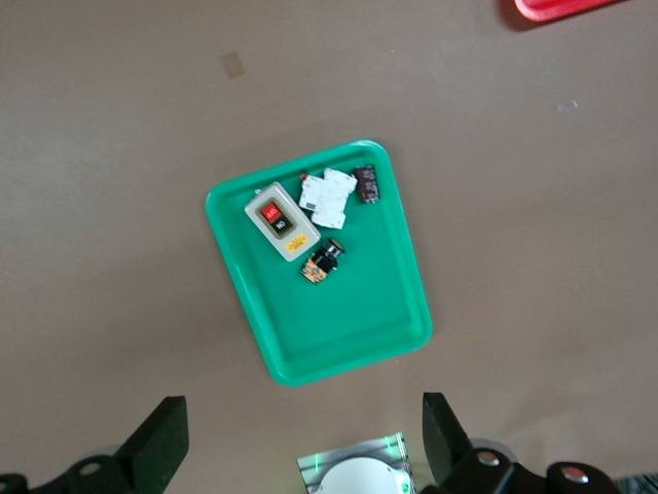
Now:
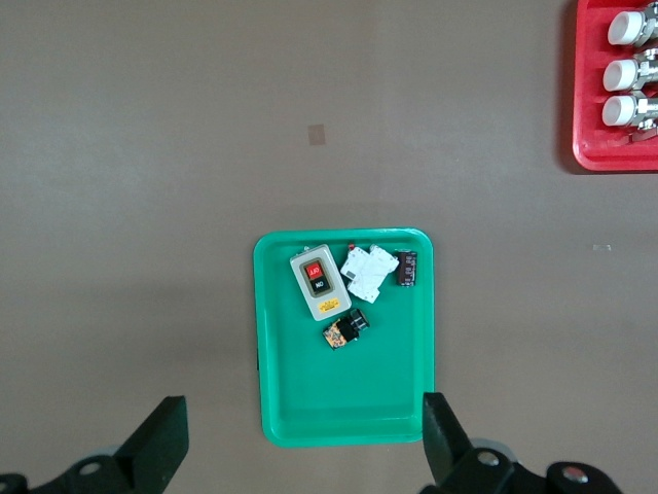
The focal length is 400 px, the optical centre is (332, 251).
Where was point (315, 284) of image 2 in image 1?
[276, 226]
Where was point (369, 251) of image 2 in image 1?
[323, 176]
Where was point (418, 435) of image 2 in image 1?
[421, 343]
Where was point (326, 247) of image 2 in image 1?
[277, 185]
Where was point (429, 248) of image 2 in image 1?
[384, 156]
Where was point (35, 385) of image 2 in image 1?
[44, 393]
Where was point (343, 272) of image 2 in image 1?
[303, 205]
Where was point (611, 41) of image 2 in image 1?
out of view
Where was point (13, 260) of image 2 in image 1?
out of view
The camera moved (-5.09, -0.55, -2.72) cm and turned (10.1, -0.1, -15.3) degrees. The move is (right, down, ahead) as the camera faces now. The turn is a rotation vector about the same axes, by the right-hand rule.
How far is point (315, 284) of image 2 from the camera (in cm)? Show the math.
Match in image 1: (276, 226)
Lens distortion: small
Corrected for the turn = (276, 226) rotated by (-10.1, 0.1, 15.3) degrees = (276, 282)
Parallax in x = 276 − 315 = -39 px
Pixels from centre = 276 − 332 = -56 px
Depth = (focal length × move right − pixels from centre × move ahead) ÷ parallax = (400 × (-5.09) − (-56) × (-2.72)) ÷ (-39) = (-2036 − 152.32) ÷ (-39) = -2188.32 ÷ (-39) = 56.1 cm
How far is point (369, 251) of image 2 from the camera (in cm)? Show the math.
Match in image 1: (323, 176)
Lens distortion: small
Corrected for the turn = (323, 176) rotated by (-10.1, 0.1, 15.3) degrees = (334, 247)
Parallax in x = 334 − 369 = -35 px
Pixels from centre = 334 − 332 = 2 px
Depth = (focal length × move right − pixels from centre × move ahead) ÷ parallax = (400 × (-5.09) − 2 × (-2.72)) ÷ (-35) = (-2036 − (-5.44)) ÷ (-35) = -2030.56 ÷ (-35) = 58.0 cm
